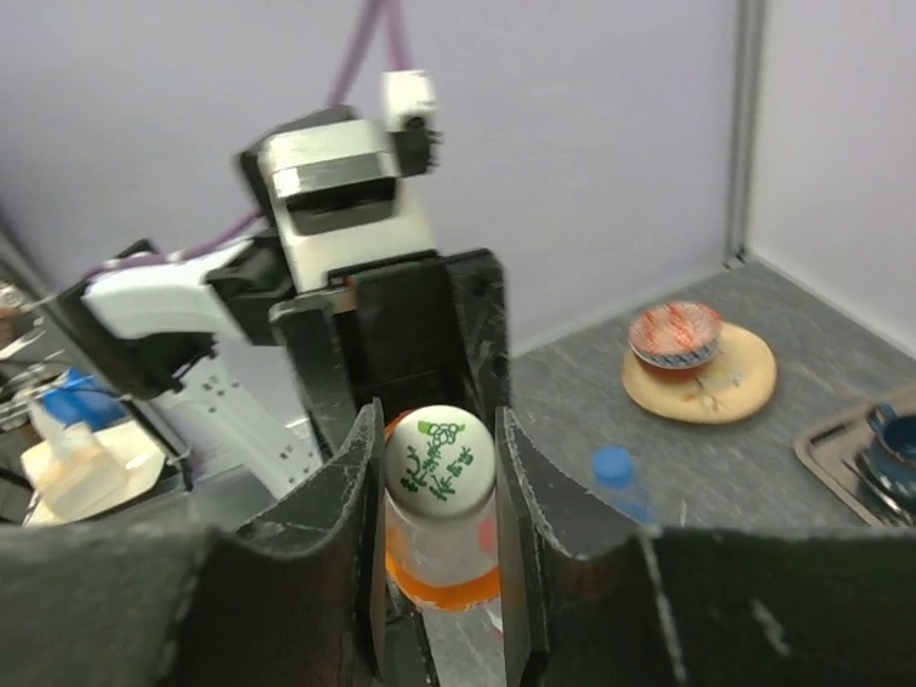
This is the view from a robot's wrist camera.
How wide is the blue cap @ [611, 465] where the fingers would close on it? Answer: 3.2 centimeters.
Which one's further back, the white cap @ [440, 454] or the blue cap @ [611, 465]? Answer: The blue cap.
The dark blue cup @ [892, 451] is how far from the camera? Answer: 56.9 centimeters.
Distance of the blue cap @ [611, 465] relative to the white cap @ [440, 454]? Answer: 35.7 centimeters.
